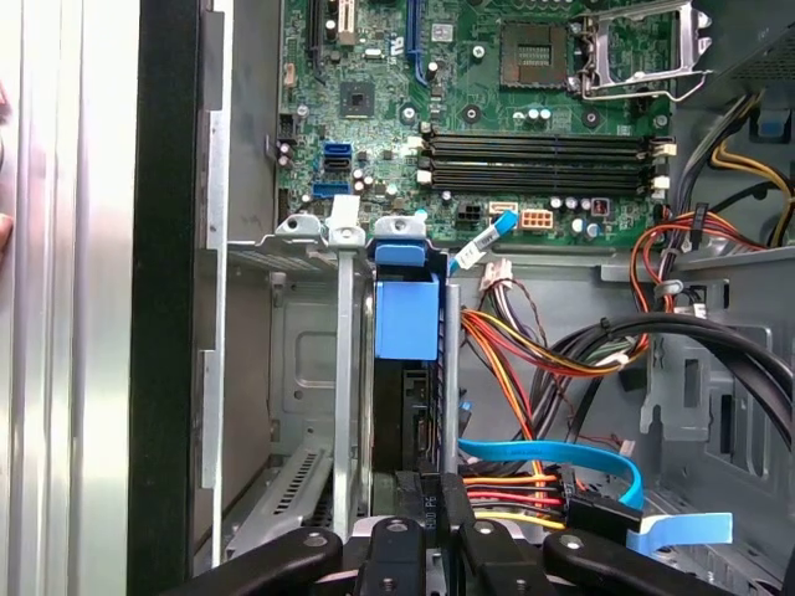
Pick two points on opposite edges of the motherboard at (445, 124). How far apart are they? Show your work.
Actual size ≈ 24.0 cm
Opposite edges: (280, 124), (667, 124)
Size in pixels = 667 − 280 = 387 px
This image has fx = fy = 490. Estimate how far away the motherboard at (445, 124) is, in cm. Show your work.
Depth = focal length × actual size / size in pixels = 490 × 24.0 / 387 = 30.4 cm
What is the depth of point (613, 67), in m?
0.305
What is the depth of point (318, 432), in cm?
31.9
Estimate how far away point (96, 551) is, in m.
0.326
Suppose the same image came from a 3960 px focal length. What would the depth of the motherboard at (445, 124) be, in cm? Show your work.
Depth = focal length × actual size / size in pixels = 3960 × 24.0 / 387 = 245.6 cm
